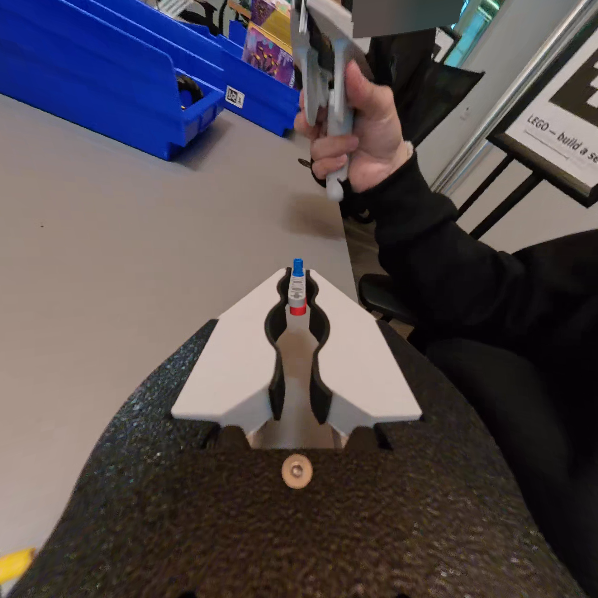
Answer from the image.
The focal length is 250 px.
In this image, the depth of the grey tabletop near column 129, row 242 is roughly 20.6 cm.
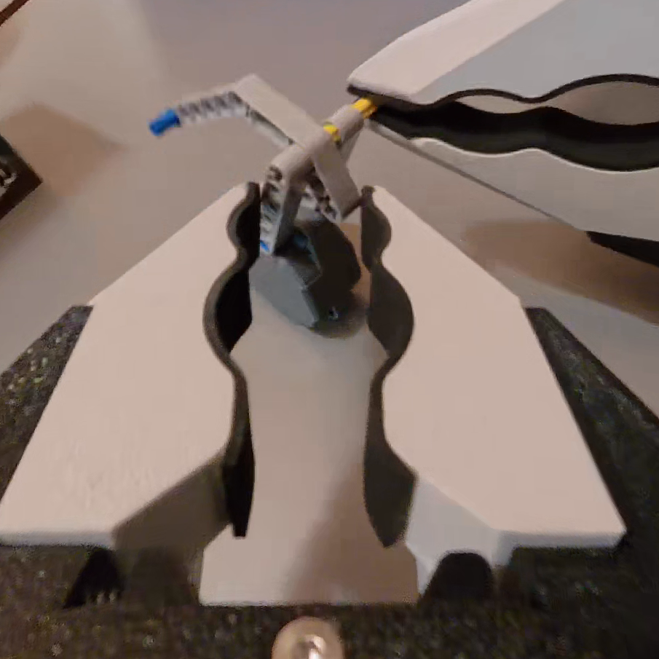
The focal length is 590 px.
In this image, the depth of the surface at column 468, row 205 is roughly 21.0 cm.
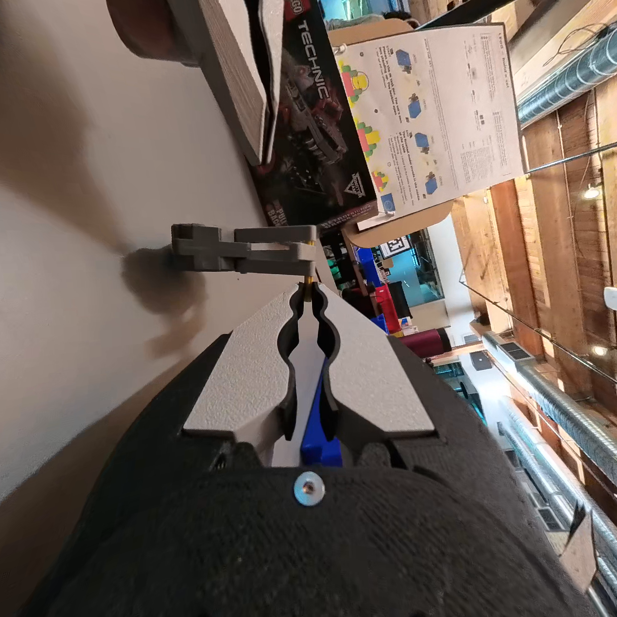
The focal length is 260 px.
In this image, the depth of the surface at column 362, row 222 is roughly 44.6 cm.
